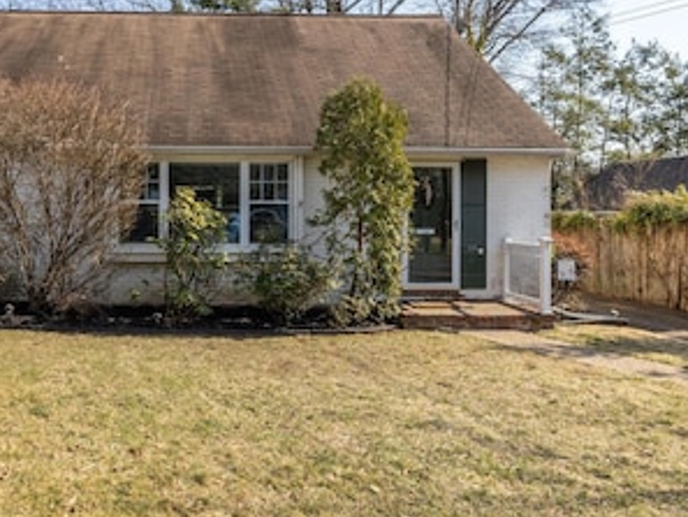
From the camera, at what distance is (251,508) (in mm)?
3934

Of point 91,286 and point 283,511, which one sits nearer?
point 283,511

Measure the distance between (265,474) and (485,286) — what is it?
27.3 feet

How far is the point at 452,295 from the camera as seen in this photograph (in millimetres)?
11974

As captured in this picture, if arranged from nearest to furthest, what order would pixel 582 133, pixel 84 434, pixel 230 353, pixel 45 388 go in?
pixel 84 434 → pixel 45 388 → pixel 230 353 → pixel 582 133

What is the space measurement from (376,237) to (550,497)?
5540 millimetres

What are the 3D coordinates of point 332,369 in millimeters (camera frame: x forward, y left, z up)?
(7491, 169, -1174)

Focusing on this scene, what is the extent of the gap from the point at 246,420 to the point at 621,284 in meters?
11.5

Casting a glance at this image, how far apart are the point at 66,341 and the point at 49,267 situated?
149cm

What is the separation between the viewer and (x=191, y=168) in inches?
426

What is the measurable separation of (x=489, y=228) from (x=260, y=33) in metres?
6.28

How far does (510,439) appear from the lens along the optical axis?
5.54 metres

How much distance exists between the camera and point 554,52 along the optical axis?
29.4m

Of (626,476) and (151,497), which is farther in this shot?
(626,476)

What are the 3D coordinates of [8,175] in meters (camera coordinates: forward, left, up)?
(8.59, 4.56, 1.13)

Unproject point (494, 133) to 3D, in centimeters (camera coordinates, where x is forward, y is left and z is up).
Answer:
(1199, -244, 214)

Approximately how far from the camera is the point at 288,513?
3.93m

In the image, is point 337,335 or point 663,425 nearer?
point 663,425

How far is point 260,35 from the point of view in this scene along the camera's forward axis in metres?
14.0

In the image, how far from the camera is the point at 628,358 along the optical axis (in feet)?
29.5

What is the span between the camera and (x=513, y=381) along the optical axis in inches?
291

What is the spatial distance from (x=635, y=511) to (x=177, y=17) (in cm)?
1306

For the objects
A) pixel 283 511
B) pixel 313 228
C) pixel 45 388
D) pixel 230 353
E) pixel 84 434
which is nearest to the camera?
pixel 283 511
